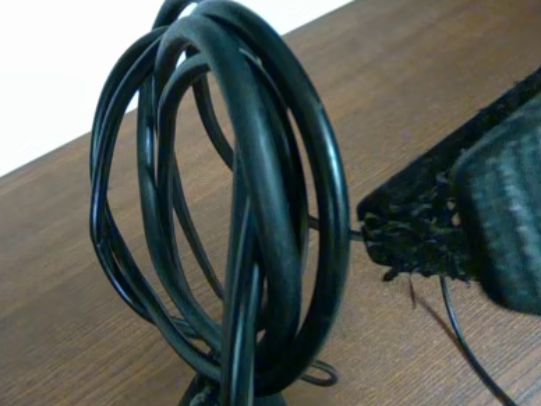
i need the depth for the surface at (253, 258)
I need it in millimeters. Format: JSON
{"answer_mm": 67}
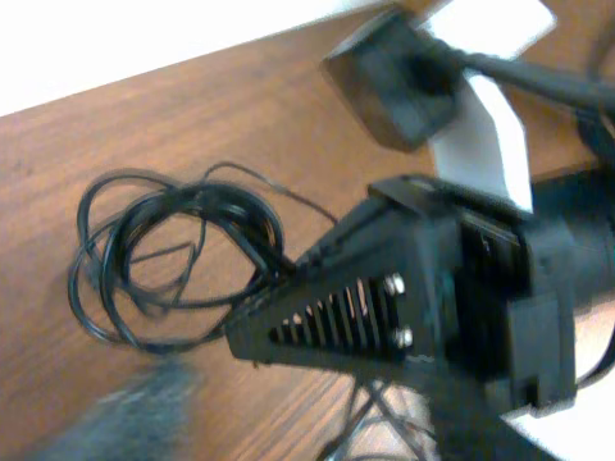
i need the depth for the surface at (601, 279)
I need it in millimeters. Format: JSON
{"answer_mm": 138}
